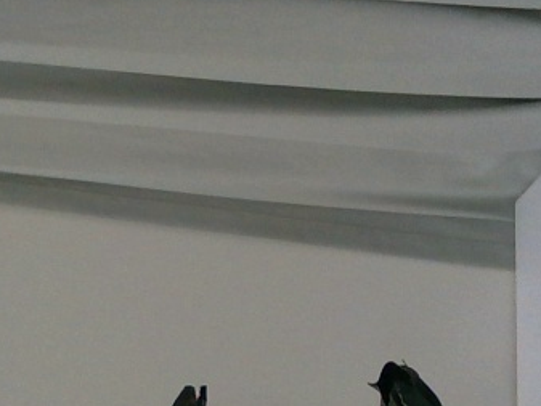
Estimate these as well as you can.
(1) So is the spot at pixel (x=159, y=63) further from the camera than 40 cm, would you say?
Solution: Yes
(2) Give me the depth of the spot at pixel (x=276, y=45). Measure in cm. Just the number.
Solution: 51.5
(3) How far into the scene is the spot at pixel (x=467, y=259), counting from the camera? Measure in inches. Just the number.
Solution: 30.6
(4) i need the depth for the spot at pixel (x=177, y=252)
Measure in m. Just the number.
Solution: 0.753
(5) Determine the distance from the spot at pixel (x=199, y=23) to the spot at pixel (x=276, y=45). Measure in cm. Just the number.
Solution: 6.3
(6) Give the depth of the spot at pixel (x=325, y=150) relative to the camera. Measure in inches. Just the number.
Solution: 27.0
